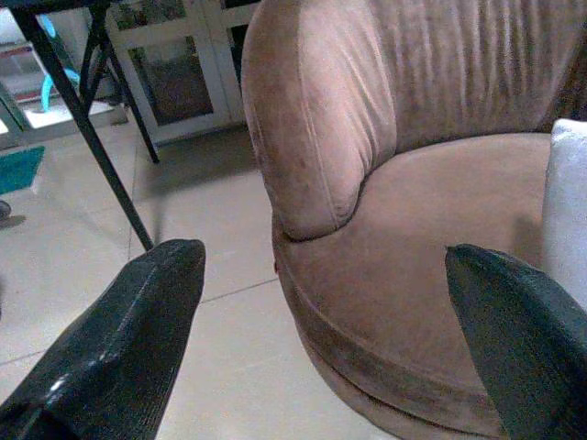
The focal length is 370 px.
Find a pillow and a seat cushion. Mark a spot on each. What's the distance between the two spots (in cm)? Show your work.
Pillow: at (565, 192), depth ~ 35.6 cm
Seat cushion: at (365, 288), depth ~ 51.1 cm
Offset across the image ~ 20.4 cm
Depth offset = 51.1 - 35.6 = 15.5 cm
Distance = sqrt(offset across the image**2 + depth offset**2) = sqrt(20.4**2 + 15.5**2) = 25.6 cm
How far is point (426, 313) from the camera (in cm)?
46.5
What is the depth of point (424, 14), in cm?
63.4
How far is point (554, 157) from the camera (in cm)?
36.6
